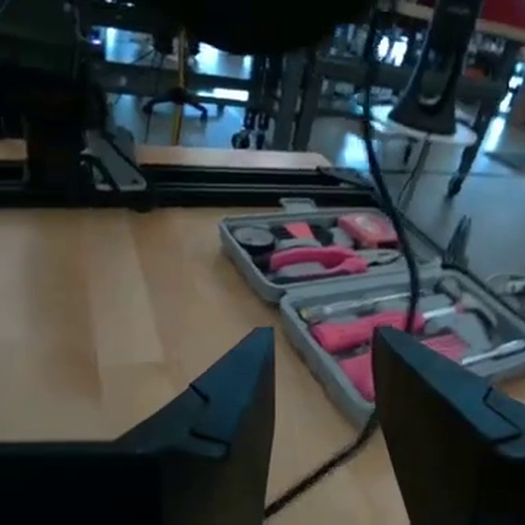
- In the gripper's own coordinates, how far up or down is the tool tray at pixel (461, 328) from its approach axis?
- You'd move 13.3 centimeters down.
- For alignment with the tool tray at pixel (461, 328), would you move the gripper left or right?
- The tool tray at pixel (461, 328)? right.
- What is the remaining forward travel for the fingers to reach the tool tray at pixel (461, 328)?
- Close to 25.7 centimeters.
